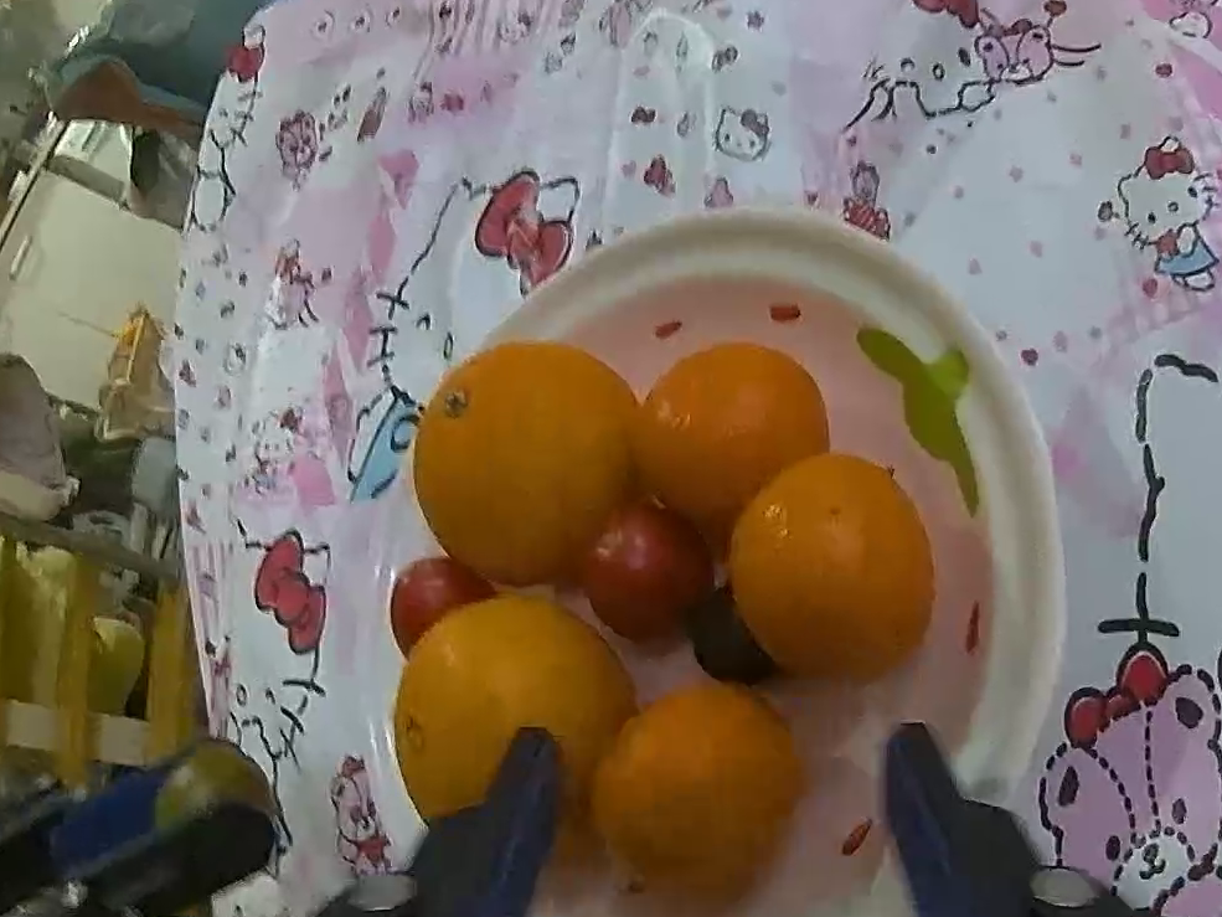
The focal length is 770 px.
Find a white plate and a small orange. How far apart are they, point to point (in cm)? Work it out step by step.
White plate: at (1012, 494), depth ≈ 13.0 cm
Small orange: at (696, 786), depth ≈ 13.4 cm
Offset across the image ≈ 7.7 cm
Depth offset = 13.4 - 13.0 = 0.4 cm
Distance = sqrt(offset across the image^2 + depth offset^2) = sqrt(7.7^2 + 0.4^2) = 7.7 cm
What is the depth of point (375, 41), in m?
0.32
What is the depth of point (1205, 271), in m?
0.12
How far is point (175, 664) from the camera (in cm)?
115.9
